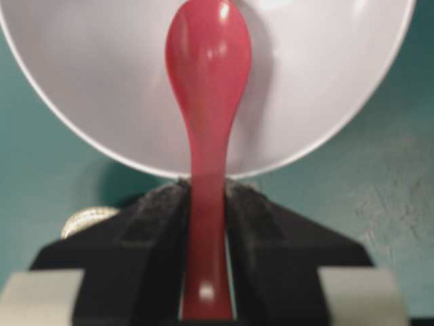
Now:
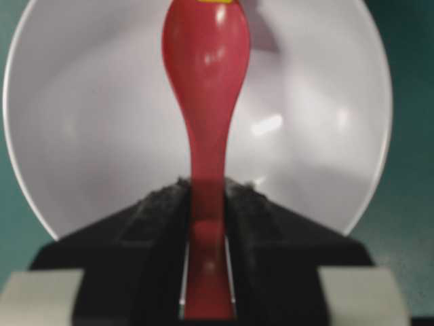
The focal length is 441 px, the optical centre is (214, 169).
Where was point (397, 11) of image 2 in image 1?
out of view
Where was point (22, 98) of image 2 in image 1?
out of view
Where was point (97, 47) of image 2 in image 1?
out of view
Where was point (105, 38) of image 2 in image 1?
out of view
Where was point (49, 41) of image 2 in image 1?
out of view
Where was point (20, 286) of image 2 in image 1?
on the gripper
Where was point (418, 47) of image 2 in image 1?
out of view
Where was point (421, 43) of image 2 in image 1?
out of view
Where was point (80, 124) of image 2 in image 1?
out of view
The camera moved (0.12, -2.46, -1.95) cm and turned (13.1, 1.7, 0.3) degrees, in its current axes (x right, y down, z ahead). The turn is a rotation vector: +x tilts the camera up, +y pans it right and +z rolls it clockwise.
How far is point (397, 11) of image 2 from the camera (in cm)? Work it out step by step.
In image 1: out of view, so can't triangulate
Estimated depth ≈ 21.2 cm
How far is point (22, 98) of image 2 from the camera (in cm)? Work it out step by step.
In image 1: out of view, so can't triangulate
Estimated depth ≈ 19.6 cm
